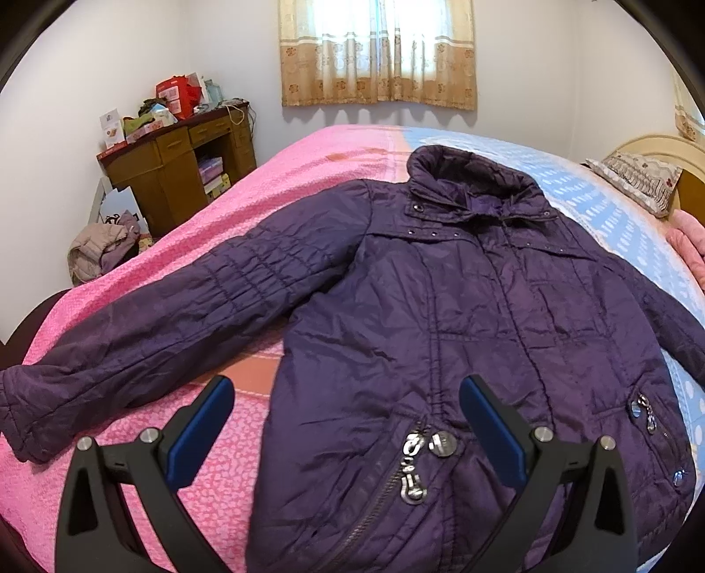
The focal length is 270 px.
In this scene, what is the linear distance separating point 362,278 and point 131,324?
0.655 feet

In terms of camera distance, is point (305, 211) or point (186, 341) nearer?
point (186, 341)

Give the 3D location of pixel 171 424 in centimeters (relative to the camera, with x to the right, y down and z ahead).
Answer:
(-5.6, 3.9, 6.8)

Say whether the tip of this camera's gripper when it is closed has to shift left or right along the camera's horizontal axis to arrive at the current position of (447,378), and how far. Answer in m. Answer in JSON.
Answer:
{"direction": "right", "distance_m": 0.063}

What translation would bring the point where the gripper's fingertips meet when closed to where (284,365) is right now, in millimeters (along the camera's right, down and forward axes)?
(-40, 7, 46)

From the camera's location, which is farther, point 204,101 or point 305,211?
point 204,101

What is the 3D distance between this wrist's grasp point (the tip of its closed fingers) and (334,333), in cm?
6.1

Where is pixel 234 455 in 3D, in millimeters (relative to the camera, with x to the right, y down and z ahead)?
(-71, 98, 145)

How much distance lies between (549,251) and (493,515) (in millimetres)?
300

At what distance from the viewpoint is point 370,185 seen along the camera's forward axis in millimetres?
345

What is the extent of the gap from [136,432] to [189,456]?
5.59 inches

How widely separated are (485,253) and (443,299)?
0.358 ft

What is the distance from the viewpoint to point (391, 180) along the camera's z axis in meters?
0.44

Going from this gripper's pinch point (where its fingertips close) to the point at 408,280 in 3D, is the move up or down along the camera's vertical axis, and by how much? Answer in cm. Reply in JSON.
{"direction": "up", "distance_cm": 5.3}

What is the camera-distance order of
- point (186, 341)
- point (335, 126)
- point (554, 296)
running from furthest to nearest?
point (335, 126)
point (554, 296)
point (186, 341)

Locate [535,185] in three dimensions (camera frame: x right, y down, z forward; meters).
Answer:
(0.286, -0.178, 0.306)

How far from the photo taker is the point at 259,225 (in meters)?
0.29

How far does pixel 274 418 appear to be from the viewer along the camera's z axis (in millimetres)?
149

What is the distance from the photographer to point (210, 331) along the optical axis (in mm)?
181

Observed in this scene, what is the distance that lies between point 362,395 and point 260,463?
0.07 metres

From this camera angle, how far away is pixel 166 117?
1.08m

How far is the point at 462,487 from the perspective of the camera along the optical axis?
0.11m

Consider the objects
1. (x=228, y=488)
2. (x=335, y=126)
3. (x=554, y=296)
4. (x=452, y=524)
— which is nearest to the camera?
(x=452, y=524)

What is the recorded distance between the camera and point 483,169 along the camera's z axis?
0.36 metres

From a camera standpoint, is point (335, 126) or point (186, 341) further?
point (335, 126)

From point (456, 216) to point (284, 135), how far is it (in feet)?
6.79

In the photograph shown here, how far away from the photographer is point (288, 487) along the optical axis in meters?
0.12
